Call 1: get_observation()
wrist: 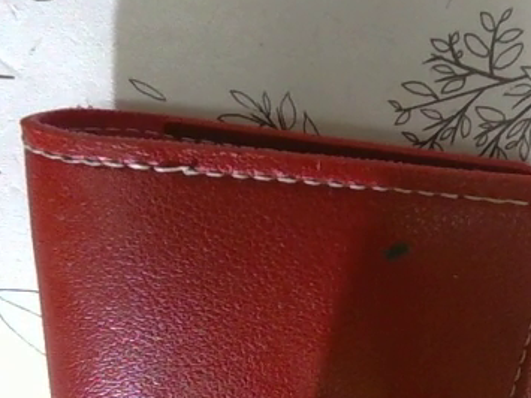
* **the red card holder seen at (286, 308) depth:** 79 mm.
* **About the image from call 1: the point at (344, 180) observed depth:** 73 mm.
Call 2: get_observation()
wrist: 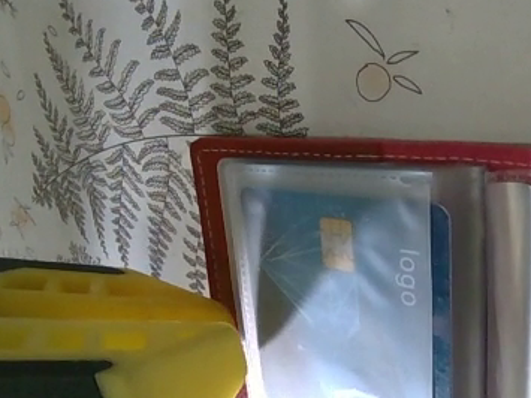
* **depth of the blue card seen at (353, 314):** 121 mm.
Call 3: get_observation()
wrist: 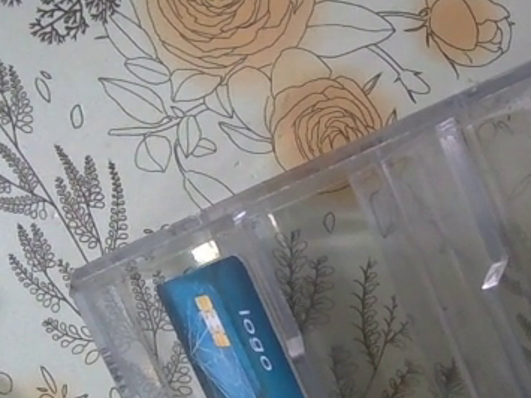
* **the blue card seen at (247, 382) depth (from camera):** 99 mm.
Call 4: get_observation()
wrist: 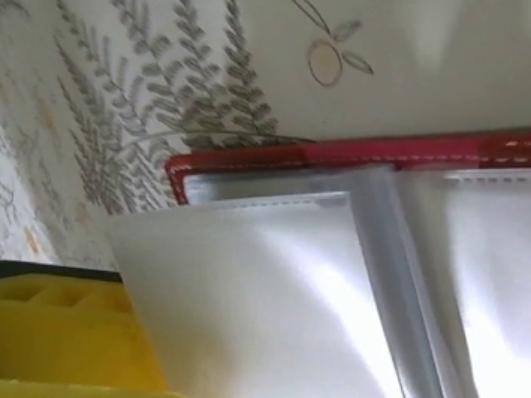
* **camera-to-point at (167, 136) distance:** 169 mm.
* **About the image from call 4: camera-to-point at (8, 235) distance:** 467 mm.
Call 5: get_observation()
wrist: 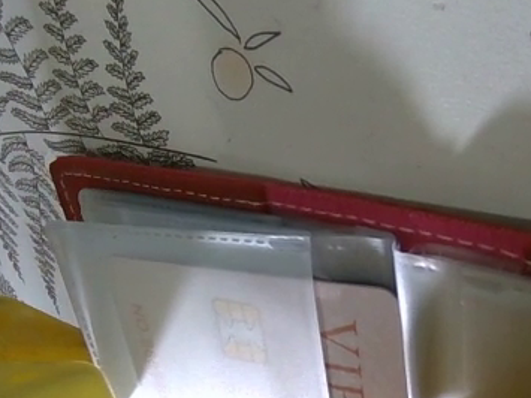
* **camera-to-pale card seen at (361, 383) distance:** 85 mm.
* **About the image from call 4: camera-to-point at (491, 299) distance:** 88 mm.
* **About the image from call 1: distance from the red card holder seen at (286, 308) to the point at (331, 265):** 9 mm.
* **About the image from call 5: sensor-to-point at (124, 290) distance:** 113 mm.
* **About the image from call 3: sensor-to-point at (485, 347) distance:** 132 mm.
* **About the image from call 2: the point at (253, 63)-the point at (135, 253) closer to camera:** The point at (253, 63).
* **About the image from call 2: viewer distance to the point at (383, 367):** 118 mm.
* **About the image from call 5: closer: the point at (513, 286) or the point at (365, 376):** The point at (513, 286).
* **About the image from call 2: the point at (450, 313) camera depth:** 104 mm.
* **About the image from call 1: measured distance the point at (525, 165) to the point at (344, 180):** 31 mm.
